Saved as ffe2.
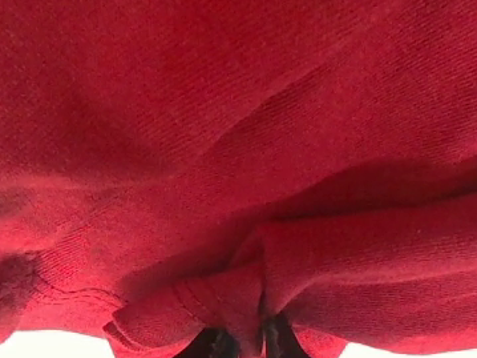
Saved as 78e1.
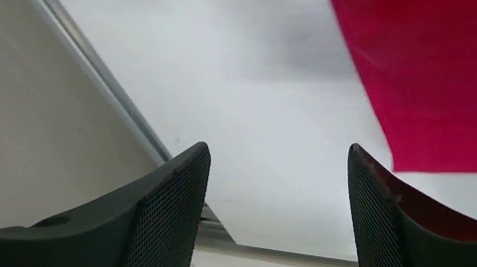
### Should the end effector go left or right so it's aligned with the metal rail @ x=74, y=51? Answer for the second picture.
For the metal rail @ x=74, y=51, it's left.

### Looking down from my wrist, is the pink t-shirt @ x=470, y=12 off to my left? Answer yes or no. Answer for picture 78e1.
no

